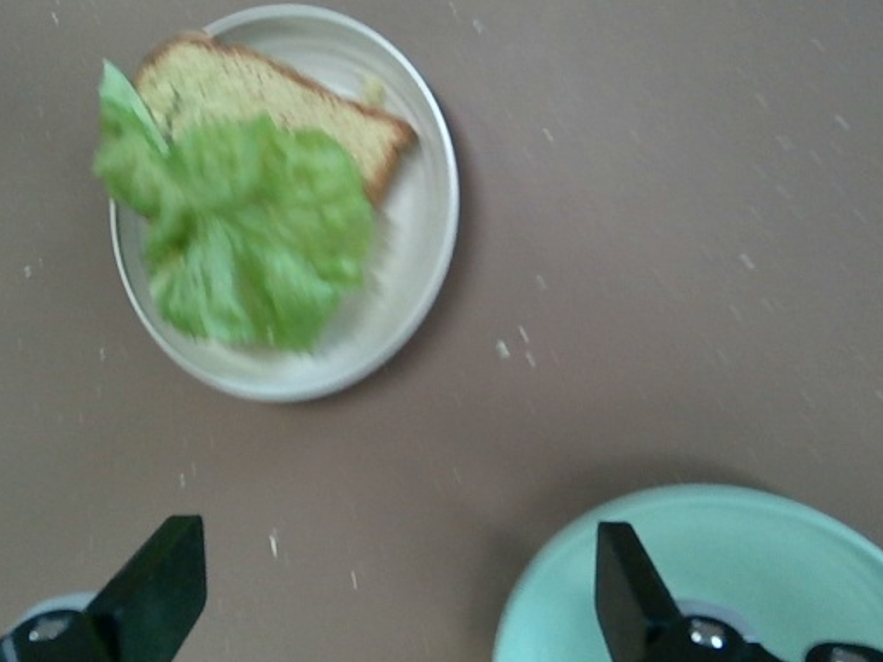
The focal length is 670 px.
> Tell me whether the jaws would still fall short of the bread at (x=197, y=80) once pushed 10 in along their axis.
No.
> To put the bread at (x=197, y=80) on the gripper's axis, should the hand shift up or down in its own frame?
In the tool frame, pointing straight at the bread at (x=197, y=80) requires the gripper to move up.
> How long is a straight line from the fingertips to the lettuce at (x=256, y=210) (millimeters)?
The separation between the fingertips and the lettuce at (x=256, y=210) measures 215 mm.
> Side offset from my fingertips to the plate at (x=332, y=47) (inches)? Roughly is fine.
Measured sideways from the fingers, the position of the plate at (x=332, y=47) is 2 in to the left.
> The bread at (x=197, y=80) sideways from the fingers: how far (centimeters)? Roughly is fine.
For the fingers to line up with the bread at (x=197, y=80), the hand should shift 12 cm to the left.
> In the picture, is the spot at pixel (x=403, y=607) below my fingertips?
Yes.
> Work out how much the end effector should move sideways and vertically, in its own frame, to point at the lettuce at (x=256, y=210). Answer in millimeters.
To center the lettuce at (x=256, y=210) on the tool axis, the gripper moves 84 mm to the left and 80 mm up.
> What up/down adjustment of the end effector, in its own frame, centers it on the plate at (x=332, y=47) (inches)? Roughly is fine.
The TCP, moving up or down in gripper coordinates to center on the plate at (x=332, y=47), needs to go 6 in up.
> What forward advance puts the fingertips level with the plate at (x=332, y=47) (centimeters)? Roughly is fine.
Counting only the direction the gripper points, the plate at (x=332, y=47) is ahead of the jaw tips by 20 cm.
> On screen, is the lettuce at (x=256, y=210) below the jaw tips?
No.
